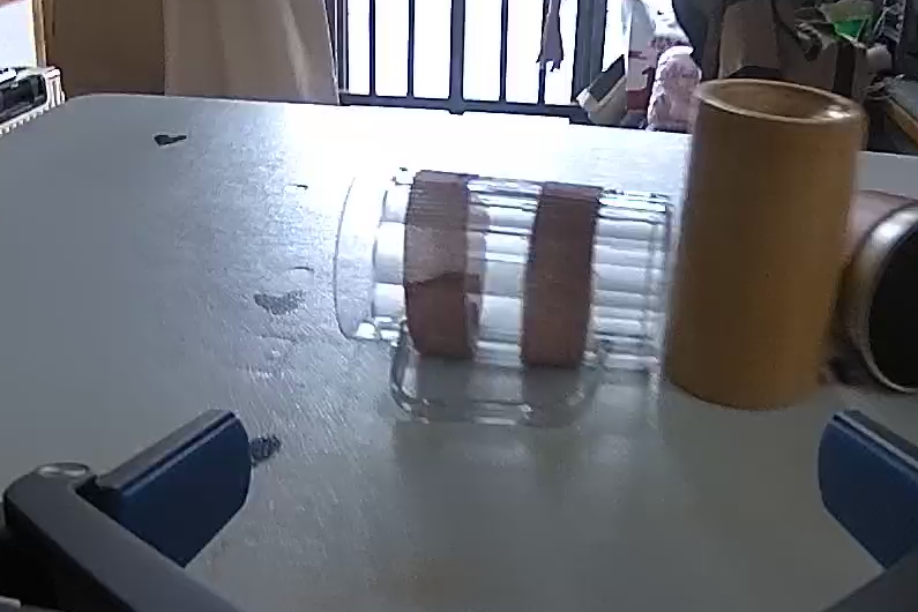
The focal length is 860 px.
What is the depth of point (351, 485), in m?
0.284
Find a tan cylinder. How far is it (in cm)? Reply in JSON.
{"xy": [776, 154], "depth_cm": 30.5}
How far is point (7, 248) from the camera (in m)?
0.425
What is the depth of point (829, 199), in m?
0.313
